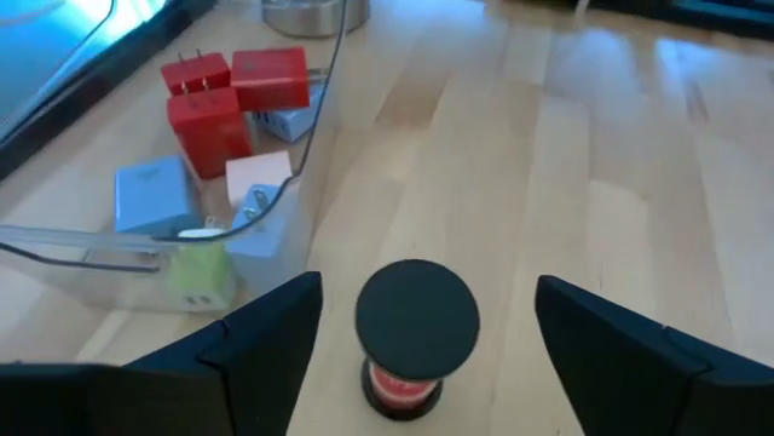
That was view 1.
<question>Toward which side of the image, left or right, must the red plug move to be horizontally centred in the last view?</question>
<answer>right</answer>
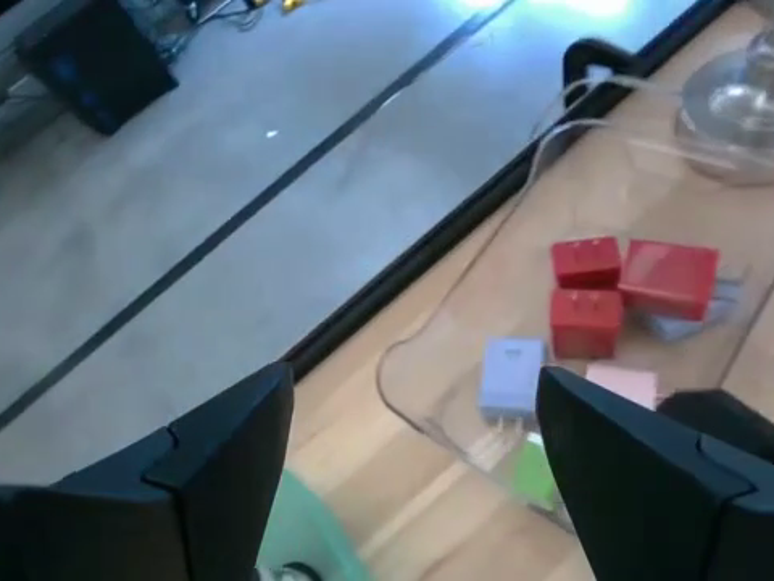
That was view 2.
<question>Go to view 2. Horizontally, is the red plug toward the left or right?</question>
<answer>right</answer>
